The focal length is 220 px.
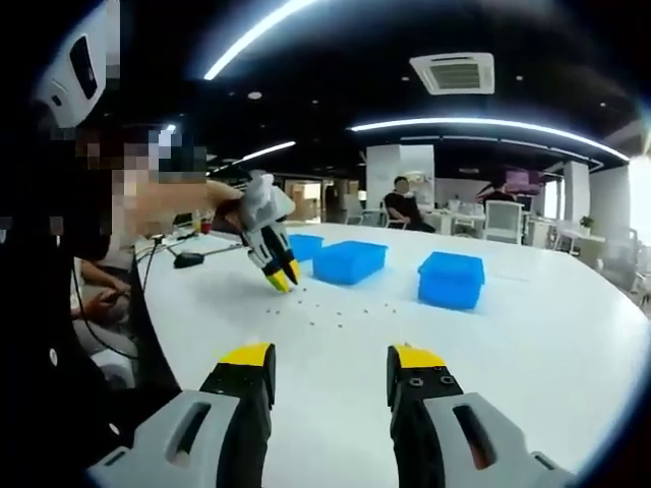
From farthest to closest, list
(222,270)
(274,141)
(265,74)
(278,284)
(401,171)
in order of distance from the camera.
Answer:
(274,141), (401,171), (265,74), (222,270), (278,284)

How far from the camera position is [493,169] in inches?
143.74

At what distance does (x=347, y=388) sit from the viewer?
17.1 cm

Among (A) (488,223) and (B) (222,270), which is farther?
(A) (488,223)

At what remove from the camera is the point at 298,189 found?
15.198 feet

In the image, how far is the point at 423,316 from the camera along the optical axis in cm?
29.4

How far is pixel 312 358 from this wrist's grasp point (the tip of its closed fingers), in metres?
0.117

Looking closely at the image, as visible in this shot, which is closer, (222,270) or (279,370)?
(279,370)

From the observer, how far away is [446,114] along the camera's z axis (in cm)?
264.2

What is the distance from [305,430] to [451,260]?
44.2 cm

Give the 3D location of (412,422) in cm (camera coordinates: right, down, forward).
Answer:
(2.8, 6.0, 5.1)

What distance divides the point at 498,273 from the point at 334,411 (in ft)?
1.775

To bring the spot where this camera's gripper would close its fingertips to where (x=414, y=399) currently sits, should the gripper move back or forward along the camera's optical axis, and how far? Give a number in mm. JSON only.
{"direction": "back", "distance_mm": 68}

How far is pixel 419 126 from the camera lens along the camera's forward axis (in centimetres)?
362.8

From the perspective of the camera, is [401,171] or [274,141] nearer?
[401,171]

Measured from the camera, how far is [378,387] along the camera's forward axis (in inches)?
6.69

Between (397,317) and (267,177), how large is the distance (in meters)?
0.288

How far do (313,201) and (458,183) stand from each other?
11.112 ft

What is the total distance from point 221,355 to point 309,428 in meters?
0.138

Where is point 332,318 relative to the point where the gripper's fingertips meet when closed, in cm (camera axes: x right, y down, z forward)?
(-0.8, 5.0, 17.5)

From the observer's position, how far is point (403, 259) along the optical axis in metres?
0.599

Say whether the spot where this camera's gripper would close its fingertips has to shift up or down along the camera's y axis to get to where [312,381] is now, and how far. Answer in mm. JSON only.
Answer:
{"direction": "down", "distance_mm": 78}

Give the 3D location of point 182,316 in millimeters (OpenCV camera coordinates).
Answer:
(-238, 113, 273)

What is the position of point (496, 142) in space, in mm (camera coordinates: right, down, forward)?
(3759, -2348, 3316)

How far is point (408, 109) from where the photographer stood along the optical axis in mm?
2762

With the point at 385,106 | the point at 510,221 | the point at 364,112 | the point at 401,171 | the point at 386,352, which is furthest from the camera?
the point at 401,171

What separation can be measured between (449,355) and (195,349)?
308 millimetres
